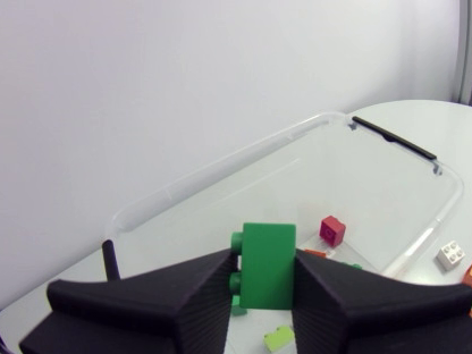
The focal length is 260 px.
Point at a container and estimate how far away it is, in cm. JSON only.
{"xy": [250, 151], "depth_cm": 26.0}
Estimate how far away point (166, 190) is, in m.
0.229
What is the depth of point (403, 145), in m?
0.218
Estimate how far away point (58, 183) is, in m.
0.336
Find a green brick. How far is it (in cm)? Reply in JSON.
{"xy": [266, 263], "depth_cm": 9.4}
